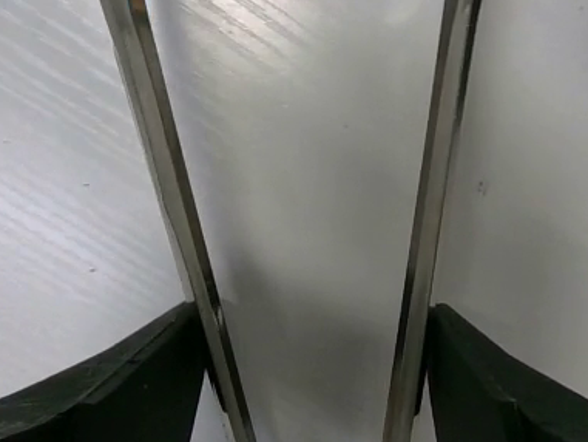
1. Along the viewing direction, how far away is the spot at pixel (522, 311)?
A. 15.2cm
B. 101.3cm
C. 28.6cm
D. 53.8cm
A
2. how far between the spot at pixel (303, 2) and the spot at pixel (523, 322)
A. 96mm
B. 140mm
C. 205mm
A
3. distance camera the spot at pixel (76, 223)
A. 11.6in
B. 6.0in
B
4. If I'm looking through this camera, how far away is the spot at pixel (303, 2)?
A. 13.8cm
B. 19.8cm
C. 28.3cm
A
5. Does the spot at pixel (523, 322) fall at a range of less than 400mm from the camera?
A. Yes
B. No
A
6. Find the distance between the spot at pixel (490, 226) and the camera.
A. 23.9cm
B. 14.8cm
B
